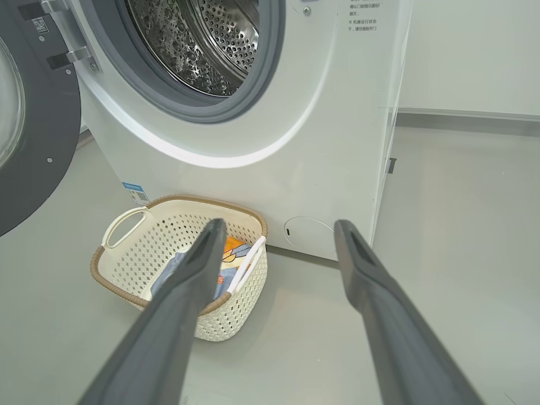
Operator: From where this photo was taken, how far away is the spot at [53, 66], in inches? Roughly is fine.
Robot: 17
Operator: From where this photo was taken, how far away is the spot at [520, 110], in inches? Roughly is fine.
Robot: 31
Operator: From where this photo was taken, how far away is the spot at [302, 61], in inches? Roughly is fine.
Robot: 14
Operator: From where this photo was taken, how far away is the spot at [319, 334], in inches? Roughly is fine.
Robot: 18
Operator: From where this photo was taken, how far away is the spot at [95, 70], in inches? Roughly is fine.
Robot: 19
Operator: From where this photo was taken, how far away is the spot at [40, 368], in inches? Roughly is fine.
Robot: 19
